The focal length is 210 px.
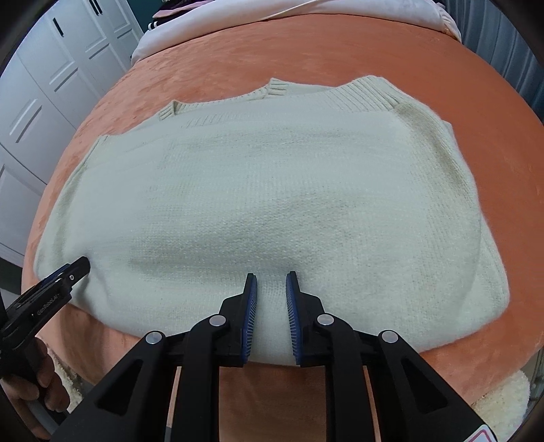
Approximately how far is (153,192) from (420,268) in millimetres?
205

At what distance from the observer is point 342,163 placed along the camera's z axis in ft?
0.458

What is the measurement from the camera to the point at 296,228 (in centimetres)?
12.3

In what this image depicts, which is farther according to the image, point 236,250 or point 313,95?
point 313,95

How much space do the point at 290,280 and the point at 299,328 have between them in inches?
1.38

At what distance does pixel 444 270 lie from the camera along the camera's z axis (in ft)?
0.313

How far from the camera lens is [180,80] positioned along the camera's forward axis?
1.083 ft

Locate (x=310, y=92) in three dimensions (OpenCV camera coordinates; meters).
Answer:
(0.042, -0.157, 0.204)

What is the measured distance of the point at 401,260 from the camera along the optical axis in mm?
107

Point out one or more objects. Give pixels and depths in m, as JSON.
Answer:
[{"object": "sweater", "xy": [272, 190], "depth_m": 0.135}]

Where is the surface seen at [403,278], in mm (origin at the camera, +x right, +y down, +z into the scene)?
(75, 29, 103)

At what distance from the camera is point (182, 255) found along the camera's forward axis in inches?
5.15

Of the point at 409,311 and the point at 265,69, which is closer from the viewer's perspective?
the point at 409,311

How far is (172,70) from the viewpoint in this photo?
1.246 ft

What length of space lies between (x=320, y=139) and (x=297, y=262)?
9.9 cm

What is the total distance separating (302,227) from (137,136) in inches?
10.09

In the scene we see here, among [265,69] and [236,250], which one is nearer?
[236,250]

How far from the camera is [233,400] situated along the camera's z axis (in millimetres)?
112
